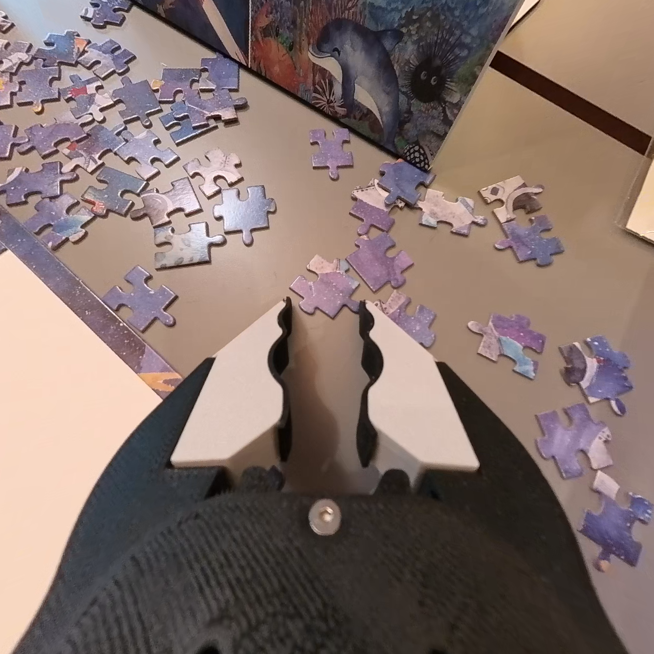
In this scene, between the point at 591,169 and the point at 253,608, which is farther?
the point at 591,169

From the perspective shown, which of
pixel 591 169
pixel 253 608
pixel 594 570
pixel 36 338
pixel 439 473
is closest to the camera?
pixel 253 608

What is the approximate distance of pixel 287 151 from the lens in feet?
0.608

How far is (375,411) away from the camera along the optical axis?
0.244 feet

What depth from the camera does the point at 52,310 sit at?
15.0cm

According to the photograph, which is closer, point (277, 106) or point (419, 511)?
point (419, 511)

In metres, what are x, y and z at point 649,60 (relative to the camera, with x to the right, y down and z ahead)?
(0.255, -0.211, 0.217)

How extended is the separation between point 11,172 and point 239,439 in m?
0.242

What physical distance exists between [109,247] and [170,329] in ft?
0.215

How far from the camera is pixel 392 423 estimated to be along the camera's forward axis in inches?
2.81

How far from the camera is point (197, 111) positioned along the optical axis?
0.618 feet

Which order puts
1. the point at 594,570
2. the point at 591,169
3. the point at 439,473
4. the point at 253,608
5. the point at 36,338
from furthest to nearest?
the point at 591,169, the point at 36,338, the point at 594,570, the point at 439,473, the point at 253,608

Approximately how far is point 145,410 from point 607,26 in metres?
0.444

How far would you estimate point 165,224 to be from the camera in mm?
167

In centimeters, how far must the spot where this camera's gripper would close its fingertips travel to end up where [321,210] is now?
6.3

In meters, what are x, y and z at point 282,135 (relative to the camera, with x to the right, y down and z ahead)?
(-0.030, -0.131, 0.189)

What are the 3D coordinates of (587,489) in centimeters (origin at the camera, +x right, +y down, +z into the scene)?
(12.7, 7.9, 13.4)

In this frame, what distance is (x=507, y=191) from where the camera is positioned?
17.9cm

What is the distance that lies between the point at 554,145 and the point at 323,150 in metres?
0.162

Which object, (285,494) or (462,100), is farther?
(462,100)

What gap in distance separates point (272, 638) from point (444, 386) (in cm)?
6.7

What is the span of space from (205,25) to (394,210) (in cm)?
19.5

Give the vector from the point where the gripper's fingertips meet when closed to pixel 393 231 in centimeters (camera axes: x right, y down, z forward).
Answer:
(4.1, -4.5, 1.8)

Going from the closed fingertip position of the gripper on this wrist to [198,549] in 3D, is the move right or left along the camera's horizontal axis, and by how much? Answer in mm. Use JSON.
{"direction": "left", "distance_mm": 21}

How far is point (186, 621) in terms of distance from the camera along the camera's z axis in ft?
0.127

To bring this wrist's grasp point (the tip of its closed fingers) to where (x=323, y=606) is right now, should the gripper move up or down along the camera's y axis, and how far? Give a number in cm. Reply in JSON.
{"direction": "down", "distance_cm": 5.5}

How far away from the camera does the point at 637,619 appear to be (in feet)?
0.395
